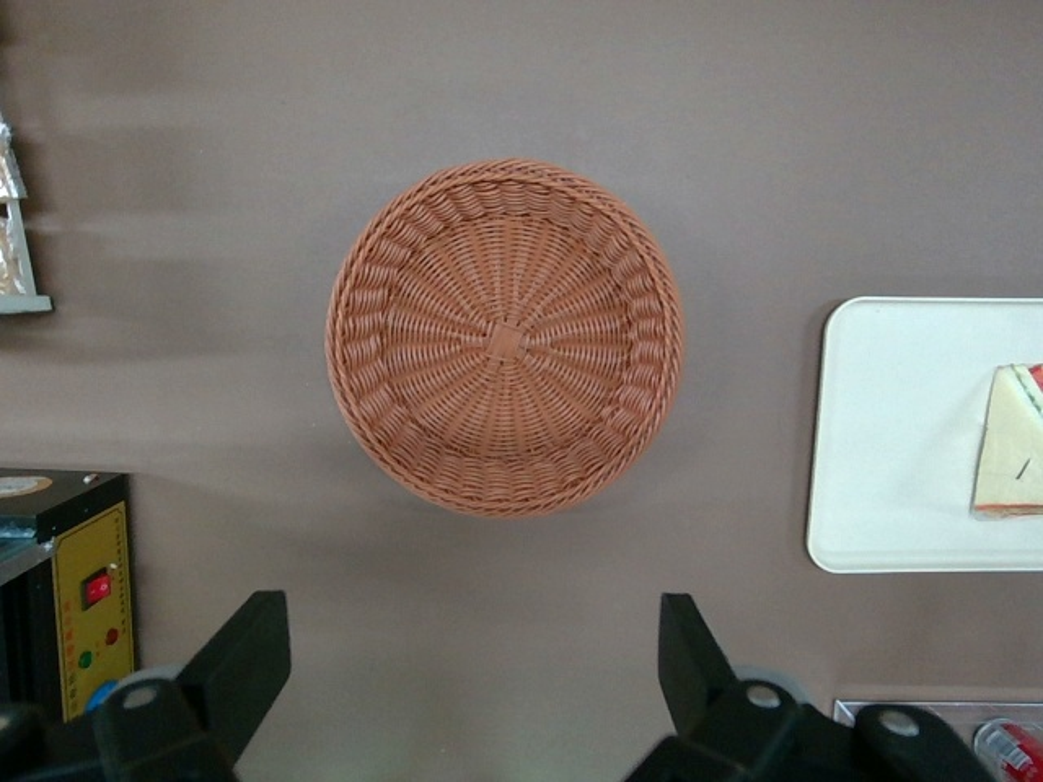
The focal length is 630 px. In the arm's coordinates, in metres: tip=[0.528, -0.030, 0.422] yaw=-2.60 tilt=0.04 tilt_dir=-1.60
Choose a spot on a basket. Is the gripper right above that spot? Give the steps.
Basket: pixel (506, 318)
Spot straight below the gripper: (500, 397)
Gap right in the image ≈ 0.006 m
Gap up in the image ≈ 0.071 m
Image right, in the arm's axes = (cos(yaw), sin(yaw)) = (cos(-2.60), sin(-2.60)) = (-0.857, -0.516)
Image up, in the arm's axes = (-sin(yaw), cos(yaw)) = (0.516, -0.857)
Move = gap right * image right + gap up * image up = 0.006 * (-0.857, -0.516) + 0.071 * (0.516, -0.857) = (0.031, -0.064) m
New position = tip + move = (0.528, -0.030) + (0.031, -0.064) = (0.559, -0.094) m
Length of the move = sqrt(0.031^2 + (-0.064)^2) = 0.071 m
Lined up (within 0.02 m)? 0.071 >= 0.02, so no
